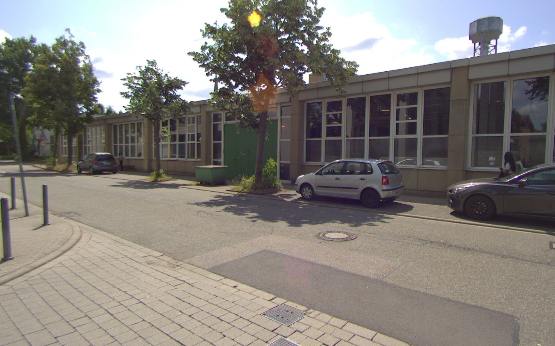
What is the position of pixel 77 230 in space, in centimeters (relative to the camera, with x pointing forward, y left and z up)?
(663, 399, -111)

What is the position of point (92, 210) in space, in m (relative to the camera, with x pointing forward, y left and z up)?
(8.88, 4.95, -0.97)

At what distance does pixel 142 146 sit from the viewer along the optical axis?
28.0 metres

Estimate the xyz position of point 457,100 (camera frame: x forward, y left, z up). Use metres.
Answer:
(11.39, -6.54, 2.55)

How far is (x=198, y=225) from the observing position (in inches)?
281

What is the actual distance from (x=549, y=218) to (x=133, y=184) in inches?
612

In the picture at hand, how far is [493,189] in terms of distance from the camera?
7.74m

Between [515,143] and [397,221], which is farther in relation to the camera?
[515,143]

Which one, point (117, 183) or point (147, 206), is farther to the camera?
point (117, 183)

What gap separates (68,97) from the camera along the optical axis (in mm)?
27775

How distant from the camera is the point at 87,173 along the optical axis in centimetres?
2242

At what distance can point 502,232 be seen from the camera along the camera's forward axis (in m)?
6.67

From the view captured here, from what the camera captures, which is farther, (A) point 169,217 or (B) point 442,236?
(A) point 169,217

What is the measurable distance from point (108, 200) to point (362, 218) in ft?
25.8

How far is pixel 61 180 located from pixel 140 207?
10140 mm

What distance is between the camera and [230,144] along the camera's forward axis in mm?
20408

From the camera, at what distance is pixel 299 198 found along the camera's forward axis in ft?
37.5

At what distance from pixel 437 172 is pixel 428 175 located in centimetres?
35

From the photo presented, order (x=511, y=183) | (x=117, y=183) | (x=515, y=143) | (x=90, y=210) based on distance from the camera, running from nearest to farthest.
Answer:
(x=511, y=183) → (x=90, y=210) → (x=515, y=143) → (x=117, y=183)

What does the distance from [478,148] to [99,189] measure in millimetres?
15131

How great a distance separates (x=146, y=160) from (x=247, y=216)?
21.1 metres

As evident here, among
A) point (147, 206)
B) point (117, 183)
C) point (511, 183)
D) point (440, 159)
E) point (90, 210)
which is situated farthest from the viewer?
point (117, 183)

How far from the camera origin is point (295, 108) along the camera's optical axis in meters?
16.3
